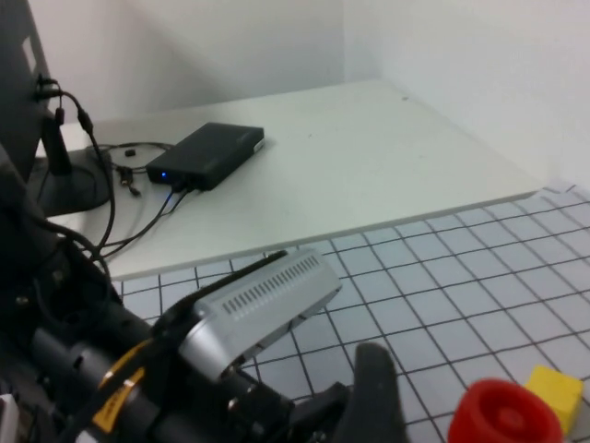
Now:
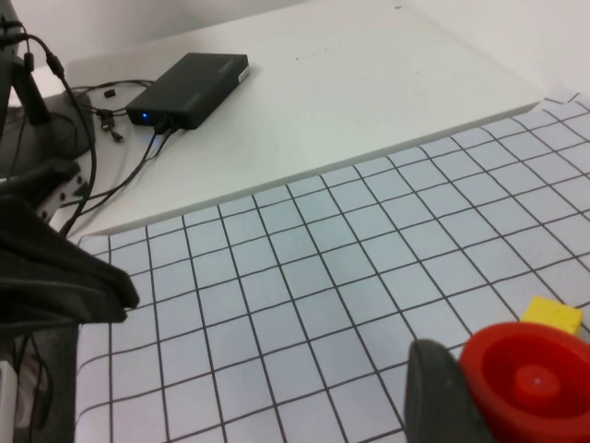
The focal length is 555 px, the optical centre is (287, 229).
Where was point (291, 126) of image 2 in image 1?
[303, 195]
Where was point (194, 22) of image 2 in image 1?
[214, 96]
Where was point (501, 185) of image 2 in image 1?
[503, 261]
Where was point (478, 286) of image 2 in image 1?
[482, 354]
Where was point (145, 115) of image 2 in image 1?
[164, 174]
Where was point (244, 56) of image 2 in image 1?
[261, 129]
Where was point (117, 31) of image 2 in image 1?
[141, 98]
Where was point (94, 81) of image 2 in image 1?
[116, 141]
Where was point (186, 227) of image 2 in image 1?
[198, 278]
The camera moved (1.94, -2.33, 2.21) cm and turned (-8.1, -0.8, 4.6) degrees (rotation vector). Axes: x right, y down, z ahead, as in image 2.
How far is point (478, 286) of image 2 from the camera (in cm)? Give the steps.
Same point in image 1: (482, 354)
Lens distortion: small
Corrected for the turn = (482, 354) rotated by (8.1, 0.8, -4.6) degrees = (493, 258)
Parallax in y = 258 - 286 = -28 px
Pixels from centre = 258 - 229 = 29 px
Depth = (focal length * move down - pixels from centre * move ahead) / parallax = (555 * (-2.33) - 29 * 2.21) / (-28) = (-1293.15 - 64.09) / (-28) = -1357.24 / (-28) = 48.5 cm
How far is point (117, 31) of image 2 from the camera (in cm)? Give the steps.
Same point in image 1: (141, 98)
Lens distortion: small
Corrected for the turn = (141, 98) rotated by (8.1, 0.8, -4.6) degrees = (129, 25)
Parallax in x = 129 - 117 = 12 px
Pixels from centre = 129 - 287 = -158 px
Depth = (focal length * move right - pixels from centre * move ahead) / parallax = (555 * 1.94 - (-158) * 2.21) / 12 = (1076.7 - (-349.18)) / 12 = 1425.88 / 12 = 118.8 cm
